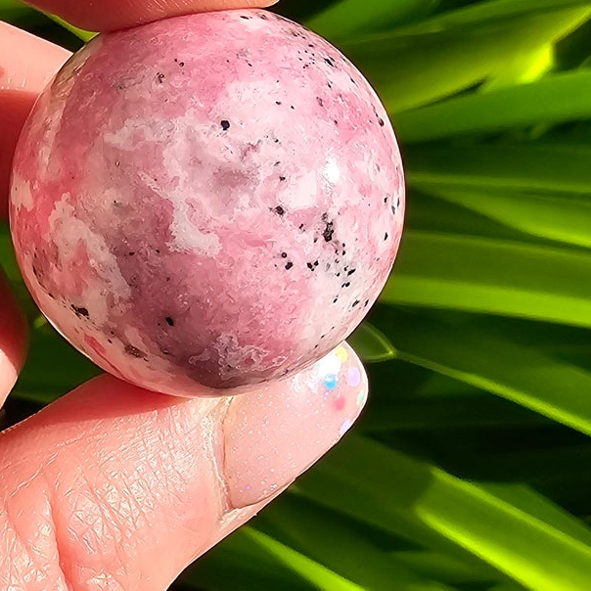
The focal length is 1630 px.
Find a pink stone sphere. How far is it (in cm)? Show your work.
Position in the image: (206, 201)
Opposite edges: (22, 269), (391, 133)
Size in pixels = √((391 − 22)² + (269 − 133)²) = 393 px
Actual size ≈ 4.1 cm
Depth = focal length × actual size / size in pixels = 1630 × 4.1 / 393 = 17.0 cm
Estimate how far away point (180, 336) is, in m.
0.171
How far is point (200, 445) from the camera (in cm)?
19.2
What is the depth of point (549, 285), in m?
0.230
